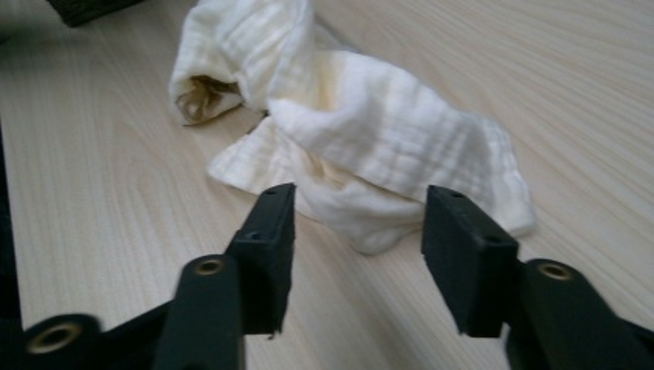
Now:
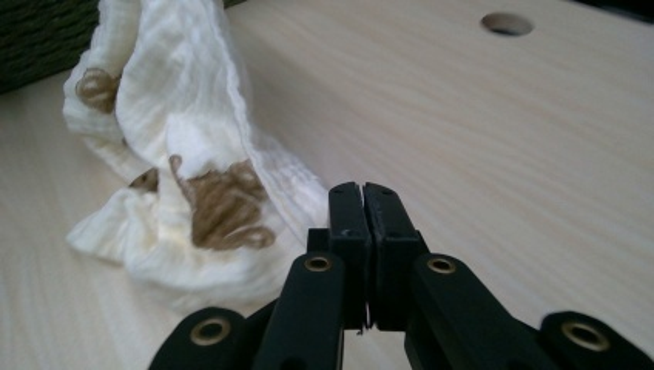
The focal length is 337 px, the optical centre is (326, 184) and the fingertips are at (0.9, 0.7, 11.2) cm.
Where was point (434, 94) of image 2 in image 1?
[617, 20]
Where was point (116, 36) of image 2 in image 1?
out of view
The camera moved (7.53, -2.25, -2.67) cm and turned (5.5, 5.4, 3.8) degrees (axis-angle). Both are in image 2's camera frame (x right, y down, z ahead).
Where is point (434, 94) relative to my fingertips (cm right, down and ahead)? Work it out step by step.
In image 1: (617, 20)
Lens distortion: small
Without the rotation = (617, 20) rotated by (-5.5, -5.4, -3.8) degrees = (547, 52)
Parallax in x = 547 - 434 = 113 px
Pixels from centre = 547 - 326 = 221 px
Depth = (focal length · move right - pixels from centre · move ahead) / parallax = (337 · 7.53 - 221 · (-2.67)) / 113 = (2537.61 - (-590.07)) / 113 = 3127.68 / 113 = 27.7 cm
Right of the camera = (x - centre x) · depth / focal length = (434 - 326) · 27.7 / 337 = 8.9 cm
Down from the camera = (y - centre y) · depth / focal length = (94 - 184) · 27.7 / 337 = -7.4 cm
From the fingertips = (right, down, depth) - fingertips = (8.9, -7.4, 27.7) - (0.9, 0.7, 11.2) = (8.0, -8.1, 16.5) cm
Would closing now pinch that exact spot? no
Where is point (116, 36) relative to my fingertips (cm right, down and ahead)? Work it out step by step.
In image 1: out of view, so can't triangulate
Depth ≈ 20.0 cm
Right of the camera ≈ -12.6 cm
Down from the camera ≈ -8.9 cm
From the fingertips = (right, down, depth) - fingertips = (-12.6, -8.9, 20.0) - (0.9, 0.7, 11.2) = (-13.5, -9.6, 8.8) cm
Would closing now pinch that exact spot? no
